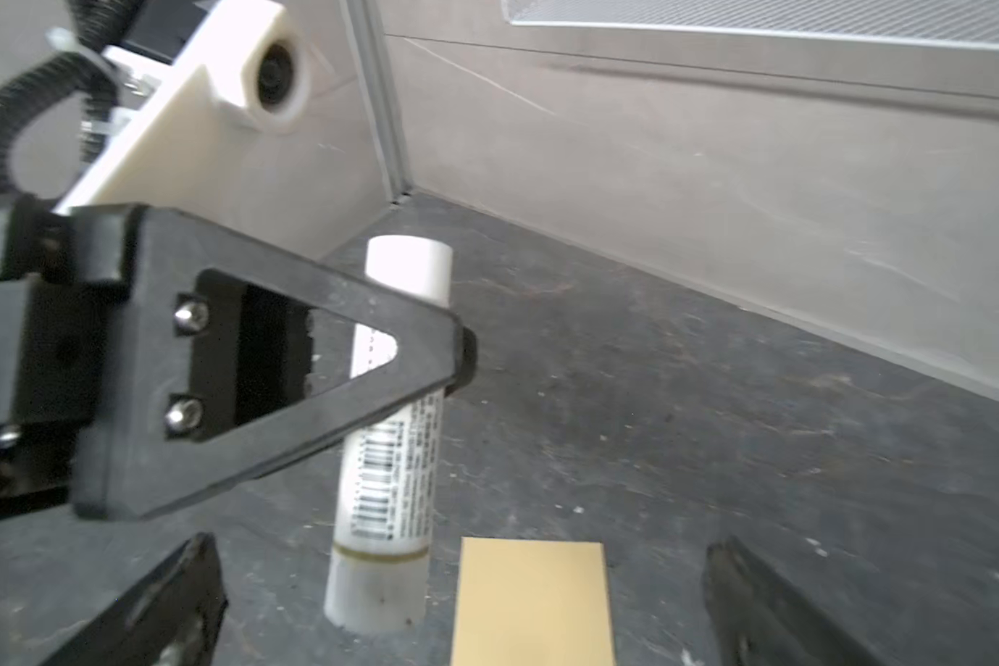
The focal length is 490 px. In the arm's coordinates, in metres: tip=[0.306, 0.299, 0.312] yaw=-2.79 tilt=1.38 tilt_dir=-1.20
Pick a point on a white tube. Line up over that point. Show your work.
White tube: pixel (408, 272)
Spot straight below the gripper: below the image
Error right in the image ≈ -0.012 m
Error up in the image ≈ 0.059 m
Image right, in the arm's axes = (cos(yaw), sin(yaw)) = (cos(-2.79), sin(-2.79)) = (-0.939, -0.344)
Image up, in the arm's axes = (-sin(yaw), cos(yaw)) = (0.344, -0.939)
Move = error right · image right + error up · image up = -0.012 · (-0.939, -0.344) + 0.059 · (0.344, -0.939) = (0.032, -0.051) m
New position = tip + move = (0.306, 0.299) + (0.032, -0.051) = (0.338, 0.248) m
Distance to move = √(0.032² + (-0.051)²) = 0.060 m
Lined up already (within 0.02 m)? 0.060 ≥ 0.02, so no
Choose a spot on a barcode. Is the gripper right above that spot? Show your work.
Barcode: pixel (382, 495)
Spot straight below the gripper: below the image
Error right in the image ≈ -0.019 m
Error up in the image ≈ 0.020 m
Image right, in the arm's axes = (cos(yaw), sin(yaw)) = (cos(-2.79), sin(-2.79)) = (-0.939, -0.344)
Image up, in the arm's axes = (-sin(yaw), cos(yaw)) = (0.344, -0.939)
Move = error right · image right + error up · image up = -0.019 · (-0.939, -0.344) + 0.020 · (0.344, -0.939) = (0.025, -0.012) m
New position = tip + move = (0.306, 0.299) + (0.025, -0.012) = (0.331, 0.287) m
Distance to move = √(0.025² + (-0.012)²) = 0.028 m
Lined up (within 0.02 m)? 0.028 ≥ 0.02, so no
